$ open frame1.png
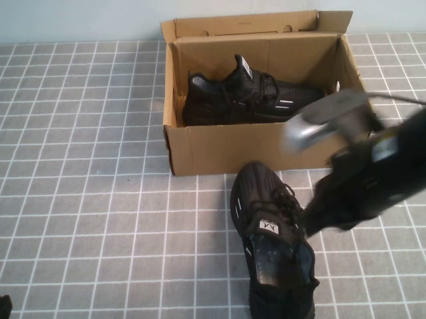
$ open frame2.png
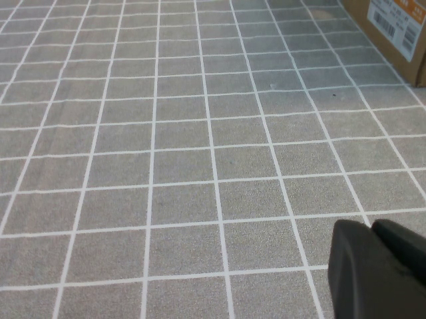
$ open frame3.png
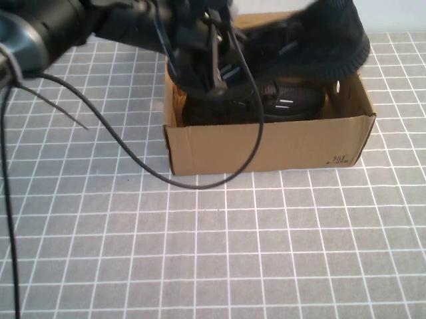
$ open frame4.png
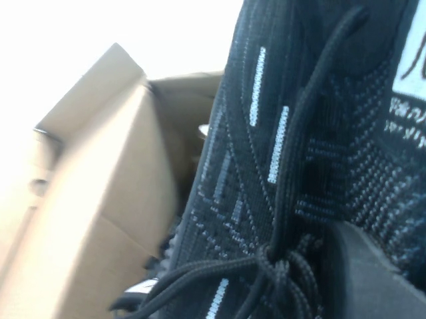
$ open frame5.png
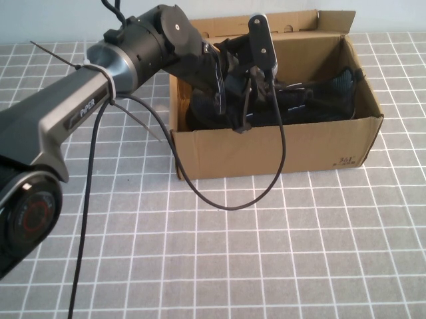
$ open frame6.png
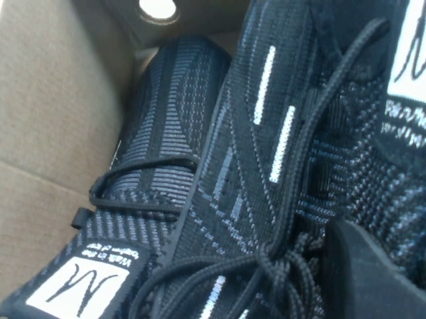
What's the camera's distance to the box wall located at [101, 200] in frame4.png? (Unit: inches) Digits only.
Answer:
12.4
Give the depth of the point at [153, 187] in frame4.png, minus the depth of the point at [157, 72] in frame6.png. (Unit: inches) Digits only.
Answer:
4.4
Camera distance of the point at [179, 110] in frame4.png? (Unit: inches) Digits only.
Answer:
15.7
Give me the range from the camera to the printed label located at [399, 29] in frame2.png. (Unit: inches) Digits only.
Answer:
16.0
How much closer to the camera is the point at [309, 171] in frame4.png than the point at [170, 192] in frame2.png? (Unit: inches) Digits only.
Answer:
6.9
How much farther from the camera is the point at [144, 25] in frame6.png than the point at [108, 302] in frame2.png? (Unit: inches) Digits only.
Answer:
2.4
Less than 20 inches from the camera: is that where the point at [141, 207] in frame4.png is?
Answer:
yes
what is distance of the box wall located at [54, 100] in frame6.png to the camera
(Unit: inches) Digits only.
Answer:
8.9
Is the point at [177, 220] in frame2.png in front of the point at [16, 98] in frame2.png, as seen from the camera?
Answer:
yes
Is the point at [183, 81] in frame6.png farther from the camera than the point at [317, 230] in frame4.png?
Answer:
yes
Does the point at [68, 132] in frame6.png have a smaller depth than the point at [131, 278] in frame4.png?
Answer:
yes
